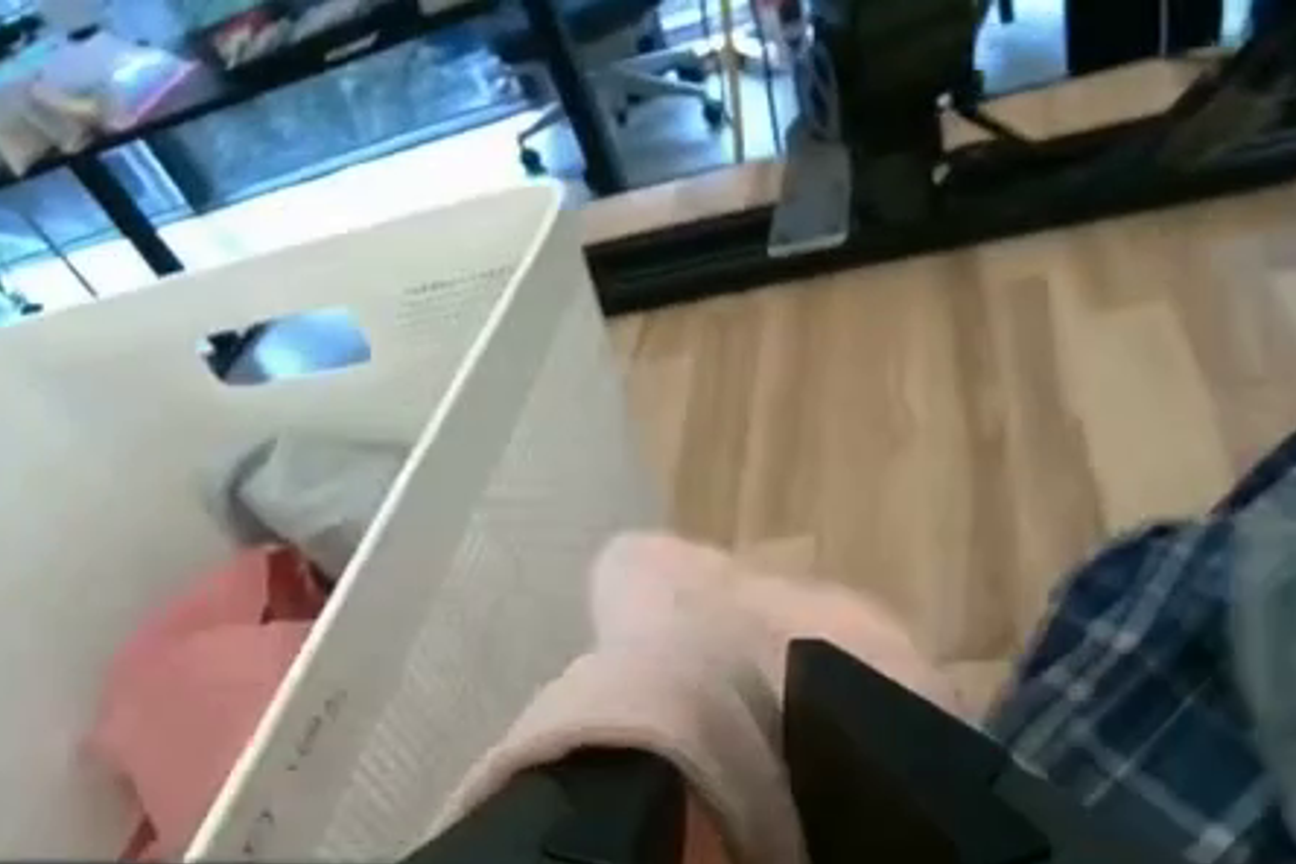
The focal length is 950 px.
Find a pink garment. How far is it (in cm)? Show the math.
Position in the image: (202, 661)
Edge pixels: (133, 787), (266, 547)
Apparent size = sqrt((266 - 133)^2 + (787 - 547)^2) = 274 px
Physical size ≈ 10.2 cm
Depth = focal length * physical size / apparent size = 950 * 10.2 / 274 = 35.4 cm
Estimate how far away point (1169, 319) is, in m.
0.464
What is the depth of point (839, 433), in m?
0.495
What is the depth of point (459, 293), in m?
0.343
